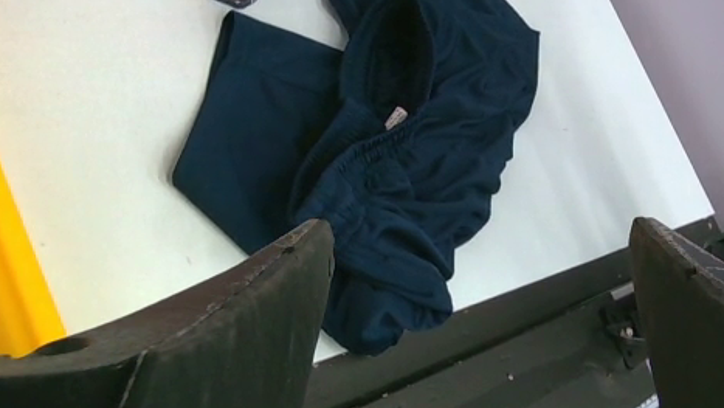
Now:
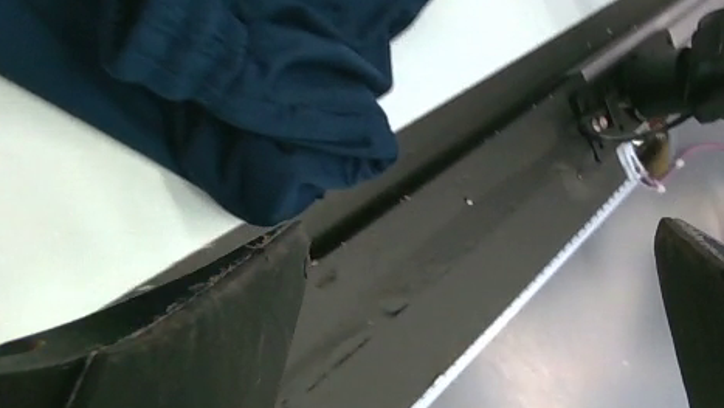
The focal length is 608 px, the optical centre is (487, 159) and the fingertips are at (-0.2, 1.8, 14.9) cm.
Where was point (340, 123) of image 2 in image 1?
[414, 276]
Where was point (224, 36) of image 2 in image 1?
[352, 208]
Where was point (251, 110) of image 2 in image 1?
[361, 254]
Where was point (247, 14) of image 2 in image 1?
[365, 202]
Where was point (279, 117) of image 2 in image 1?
[377, 262]
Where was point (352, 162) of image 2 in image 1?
[420, 310]
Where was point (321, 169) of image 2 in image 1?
[399, 308]
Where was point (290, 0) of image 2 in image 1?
[391, 203]
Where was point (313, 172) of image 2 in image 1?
[393, 308]
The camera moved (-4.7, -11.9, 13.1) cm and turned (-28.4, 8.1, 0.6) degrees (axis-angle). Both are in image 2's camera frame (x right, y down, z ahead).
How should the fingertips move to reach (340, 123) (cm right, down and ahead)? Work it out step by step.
In image 1: (414, 276)
Lens distortion: small
Corrected for the turn = (414, 276) rotated by (28.4, -8.1, -0.6) degrees = (319, -33)
Disparity in y = -33 − 123 = -156 px
Pixels from centre = -33 − 159 = -192 px
Depth = (focal length × move down − pixels from centre × move ahead) / disparity = (608 × (-11.9) − (-192) × 13.1) / (-156) = (-7235.2 − (-2515.2)) / (-156) = -4720 / (-156) = 30.3 cm
Right of the camera = (x − centre x) × depth / focal length = (340 − 487) × 30.3 / 608 = -7.3 cm
Down from the camera = (y − centre y) × depth / focal length = (123 − 159) × 30.3 / 608 = -1.8 cm
Offset = (right, down, depth) − fingertips = (-7.3, -1.8, 30.3) − (-0.2, 1.8, 14.9) = (-7.1, -3.6, 15.4) cm
Between the fingers? no
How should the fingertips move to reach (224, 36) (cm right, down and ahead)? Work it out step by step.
In image 1: (352, 208)
Lens distortion: small
Corrected for the turn = (352, 208) rotated by (28.4, -8.1, -0.6) degrees = (238, -113)
Disparity in y = -113 − 36 = -149 px
Pixels from centre = -113 − 159 = -272 px
Depth = (focal length × move down − pixels from centre × move ahead) / disparity = (608 × (-11.9) − (-272) × 13.1) / (-149) = (-7235.2 − (-3563.2)) / (-149) = -3672 / (-149) = 24.6 cm
Right of the camera ≈ -10.8 cm
Down from the camera ≈ -5.1 cm
Offset = (right, down, depth) − fingertips = (-10.8, -5.1, 24.6) − (-0.2, 1.8, 14.9) = (-10.6, -6.9, 9.7) cm
Between the fingers? no
